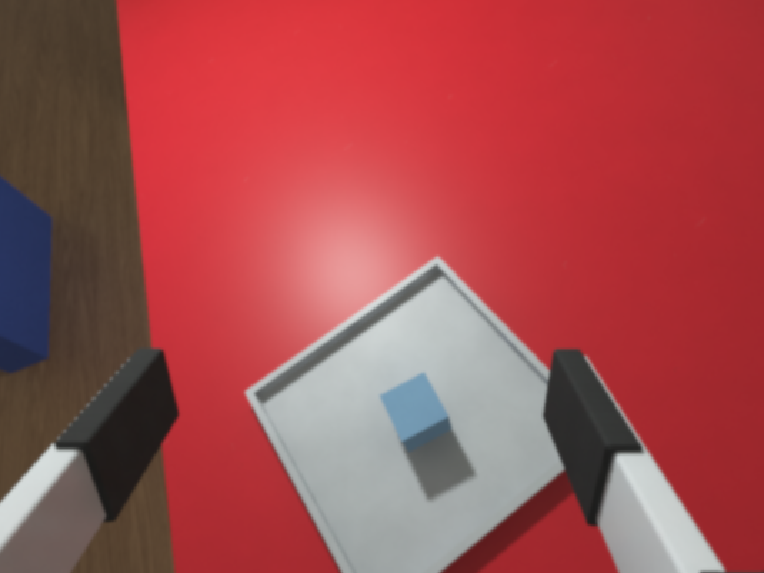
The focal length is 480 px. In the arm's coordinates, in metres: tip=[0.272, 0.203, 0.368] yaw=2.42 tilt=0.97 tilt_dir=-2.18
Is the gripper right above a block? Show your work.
Block: at (416, 412)
Where the gripper would land, going straight down: (444, 506)
Gap right in the image ≈ -0.017 m
Gap up in the image ≈ 0.068 m
Image right, in the arm's axes = (cos(yaw), sin(yaw)) = (cos(2.42), sin(2.42)) = (-0.751, 0.661)
Image up, in the arm's axes = (-sin(yaw), cos(yaw)) = (-0.661, -0.751)
Move = gap right × image right + gap up × image up = -0.017 × (-0.751, 0.661) + 0.068 × (-0.661, -0.751) = (-0.032, -0.062) m
New position = tip + move = (0.272, 0.203) + (-0.032, -0.062) = (0.240, 0.141) m
Length of the move = √((-0.032)² + (-0.062)²) = 0.070 m
Lined up (within 0.02 m)? 0.070 ≥ 0.02, so no
